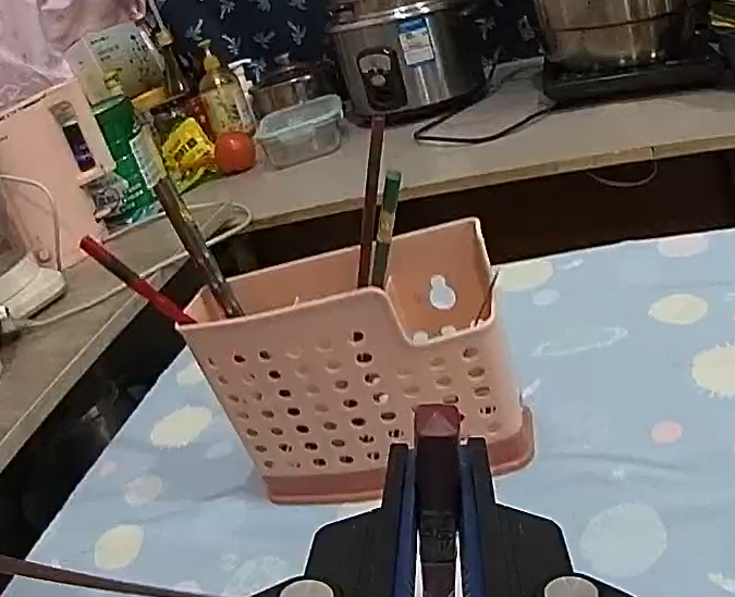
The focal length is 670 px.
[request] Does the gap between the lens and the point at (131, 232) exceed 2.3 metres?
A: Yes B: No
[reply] B
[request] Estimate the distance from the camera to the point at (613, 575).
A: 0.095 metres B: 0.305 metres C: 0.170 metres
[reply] B
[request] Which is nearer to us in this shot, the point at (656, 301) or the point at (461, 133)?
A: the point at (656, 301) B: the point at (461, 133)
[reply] A
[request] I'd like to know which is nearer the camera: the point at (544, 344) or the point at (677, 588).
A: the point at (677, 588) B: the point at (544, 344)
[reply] A
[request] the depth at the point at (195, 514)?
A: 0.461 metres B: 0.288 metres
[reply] A
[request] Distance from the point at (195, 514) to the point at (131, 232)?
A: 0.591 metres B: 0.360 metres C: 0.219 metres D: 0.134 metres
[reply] A
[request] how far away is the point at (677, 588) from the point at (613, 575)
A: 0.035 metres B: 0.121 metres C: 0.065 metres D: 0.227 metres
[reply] A
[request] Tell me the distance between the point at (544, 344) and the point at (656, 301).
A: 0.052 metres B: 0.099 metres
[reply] B
